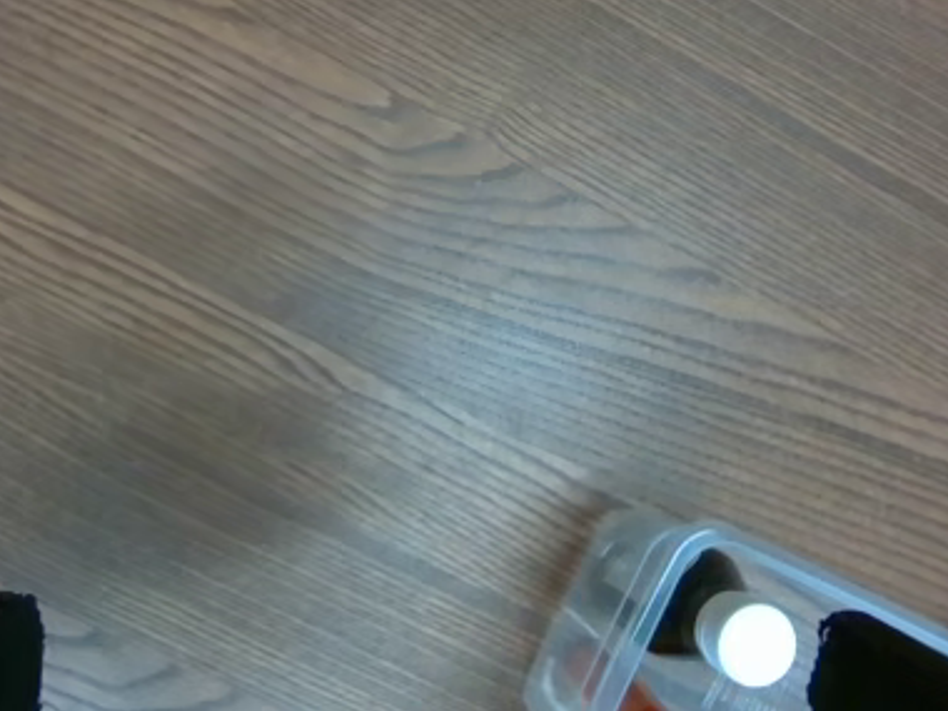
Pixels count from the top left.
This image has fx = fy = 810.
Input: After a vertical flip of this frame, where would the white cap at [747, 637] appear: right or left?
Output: right
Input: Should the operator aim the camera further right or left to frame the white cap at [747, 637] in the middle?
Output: right
